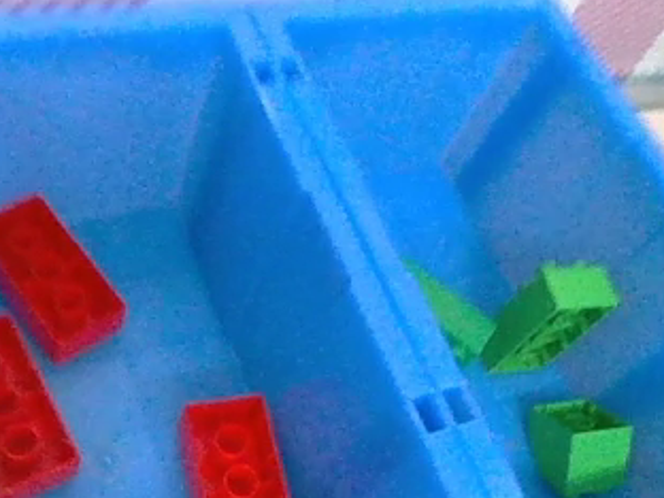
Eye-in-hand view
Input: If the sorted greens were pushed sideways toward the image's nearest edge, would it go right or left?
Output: Right.
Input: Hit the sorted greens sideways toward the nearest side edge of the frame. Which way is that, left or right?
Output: Right.
